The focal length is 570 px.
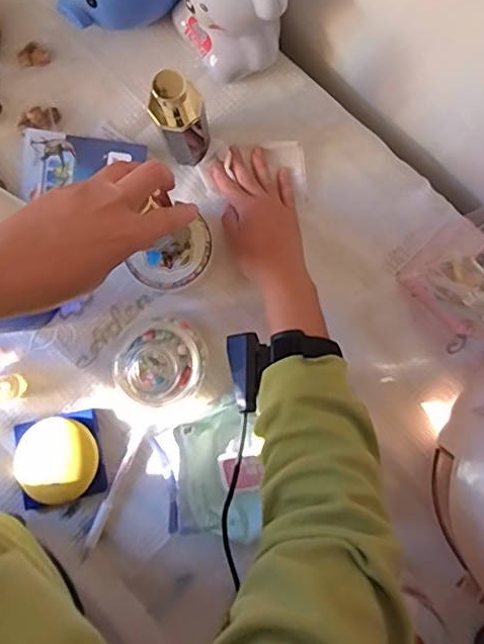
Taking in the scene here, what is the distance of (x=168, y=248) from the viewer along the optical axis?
54.6 centimetres

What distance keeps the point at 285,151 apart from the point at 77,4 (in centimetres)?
26.3

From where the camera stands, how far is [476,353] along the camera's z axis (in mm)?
593

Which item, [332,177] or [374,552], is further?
[332,177]

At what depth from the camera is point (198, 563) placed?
2.021 feet

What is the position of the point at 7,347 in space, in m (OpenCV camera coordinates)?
(-0.244, 0.022, 0.611)

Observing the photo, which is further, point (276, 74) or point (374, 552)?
point (276, 74)

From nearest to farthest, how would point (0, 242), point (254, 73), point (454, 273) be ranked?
point (0, 242)
point (454, 273)
point (254, 73)

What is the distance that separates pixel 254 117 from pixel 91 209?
0.325 m

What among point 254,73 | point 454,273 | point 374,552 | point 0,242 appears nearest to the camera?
point 0,242

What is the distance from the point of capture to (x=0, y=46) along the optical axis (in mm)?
598

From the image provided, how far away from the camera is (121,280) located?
60.6cm

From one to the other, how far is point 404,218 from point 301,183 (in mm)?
119

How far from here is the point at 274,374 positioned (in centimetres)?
48.8

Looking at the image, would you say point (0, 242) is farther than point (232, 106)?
No

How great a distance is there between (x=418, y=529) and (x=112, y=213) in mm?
434

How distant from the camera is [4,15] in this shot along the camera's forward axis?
603mm

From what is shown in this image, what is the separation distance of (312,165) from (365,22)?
158mm

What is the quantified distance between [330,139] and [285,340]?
250 mm

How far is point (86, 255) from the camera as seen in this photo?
1.130 ft

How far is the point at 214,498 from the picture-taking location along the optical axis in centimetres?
60.7

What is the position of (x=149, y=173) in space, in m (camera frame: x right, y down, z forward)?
(-0.060, -0.097, 0.359)

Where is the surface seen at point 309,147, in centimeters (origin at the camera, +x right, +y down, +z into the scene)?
(7.6, -19.5, 60.5)
